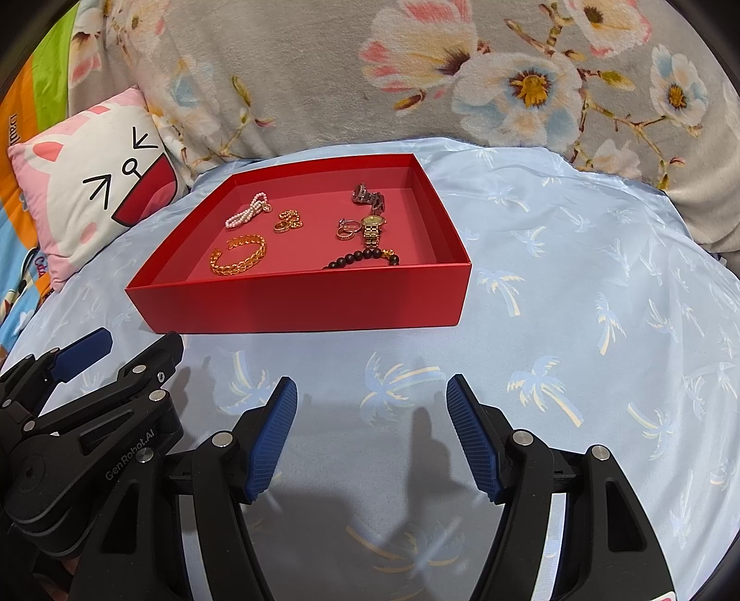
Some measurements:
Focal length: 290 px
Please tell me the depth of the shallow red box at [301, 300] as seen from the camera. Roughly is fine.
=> Approximately 16 centimetres
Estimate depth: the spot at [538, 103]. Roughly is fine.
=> Approximately 30 centimetres
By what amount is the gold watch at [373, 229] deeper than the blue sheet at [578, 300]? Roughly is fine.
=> Approximately 6 centimetres
